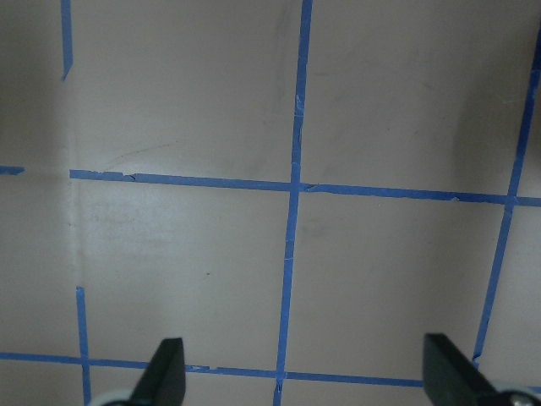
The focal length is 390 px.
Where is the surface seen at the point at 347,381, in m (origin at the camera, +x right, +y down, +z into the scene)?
(0.093, 0.220, 0.486)

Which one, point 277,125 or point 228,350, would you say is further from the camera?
point 228,350

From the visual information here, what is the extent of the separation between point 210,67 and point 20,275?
0.330 m

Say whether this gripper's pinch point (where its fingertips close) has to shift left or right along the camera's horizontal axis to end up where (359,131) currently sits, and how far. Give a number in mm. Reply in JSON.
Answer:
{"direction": "right", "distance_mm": 80}

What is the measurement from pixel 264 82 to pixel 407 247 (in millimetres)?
239

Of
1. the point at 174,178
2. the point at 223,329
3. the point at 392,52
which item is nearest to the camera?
the point at 392,52

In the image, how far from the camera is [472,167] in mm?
419

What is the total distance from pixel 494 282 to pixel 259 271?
0.883ft

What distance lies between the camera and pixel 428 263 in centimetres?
44.6

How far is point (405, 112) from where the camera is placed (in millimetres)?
407

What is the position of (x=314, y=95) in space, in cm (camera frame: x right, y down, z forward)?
(4.3, -11.1, 40.5)

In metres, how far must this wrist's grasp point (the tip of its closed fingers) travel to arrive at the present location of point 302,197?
0.279

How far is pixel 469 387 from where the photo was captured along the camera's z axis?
110 mm

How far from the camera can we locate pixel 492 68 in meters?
0.394

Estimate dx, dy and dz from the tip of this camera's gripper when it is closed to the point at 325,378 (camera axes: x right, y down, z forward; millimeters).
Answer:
(54, 159, 326)

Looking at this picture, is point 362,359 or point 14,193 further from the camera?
point 362,359

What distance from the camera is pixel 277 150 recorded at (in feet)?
1.376

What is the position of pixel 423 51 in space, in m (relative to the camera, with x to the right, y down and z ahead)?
(0.150, -0.152, 0.392)

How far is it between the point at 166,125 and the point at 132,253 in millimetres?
153

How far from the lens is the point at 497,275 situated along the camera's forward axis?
1.470 feet

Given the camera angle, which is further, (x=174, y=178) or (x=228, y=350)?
(x=228, y=350)

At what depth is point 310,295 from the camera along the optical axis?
18.08 inches

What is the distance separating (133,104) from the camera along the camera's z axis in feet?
1.350

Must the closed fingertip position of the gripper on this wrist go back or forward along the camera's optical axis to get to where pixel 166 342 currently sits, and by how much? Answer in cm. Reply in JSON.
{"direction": "back", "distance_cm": 2.0}

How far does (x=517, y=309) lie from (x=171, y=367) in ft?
1.526

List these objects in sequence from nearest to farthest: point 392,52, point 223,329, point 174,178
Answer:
point 392,52 < point 174,178 < point 223,329

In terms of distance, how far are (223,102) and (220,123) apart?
0.022m
